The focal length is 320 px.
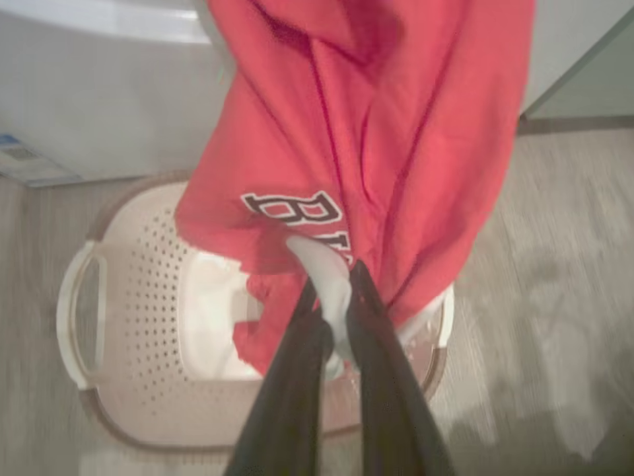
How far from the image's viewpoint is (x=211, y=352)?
15.95 inches

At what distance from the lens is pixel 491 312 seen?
441mm

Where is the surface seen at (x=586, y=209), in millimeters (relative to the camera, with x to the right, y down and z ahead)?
(440, -47, 483)

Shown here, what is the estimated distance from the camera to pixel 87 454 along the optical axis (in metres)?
0.402

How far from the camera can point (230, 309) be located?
1.390ft

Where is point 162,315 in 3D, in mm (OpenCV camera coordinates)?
(-176, 89, 382)

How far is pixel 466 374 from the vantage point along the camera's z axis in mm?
419

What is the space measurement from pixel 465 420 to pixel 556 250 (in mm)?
293

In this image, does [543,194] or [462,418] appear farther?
[543,194]

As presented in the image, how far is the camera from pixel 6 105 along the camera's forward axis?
0.288 m

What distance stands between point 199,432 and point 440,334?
0.757ft

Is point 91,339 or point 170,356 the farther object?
point 170,356

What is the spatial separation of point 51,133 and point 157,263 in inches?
6.30

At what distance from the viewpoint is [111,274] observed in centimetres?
32.4

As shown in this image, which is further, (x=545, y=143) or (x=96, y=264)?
(x=545, y=143)

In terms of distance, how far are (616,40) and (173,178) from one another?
1.465ft

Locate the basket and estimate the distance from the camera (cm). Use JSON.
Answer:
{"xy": [146, 318], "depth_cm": 35.7}

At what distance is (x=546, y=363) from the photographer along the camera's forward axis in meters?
0.421
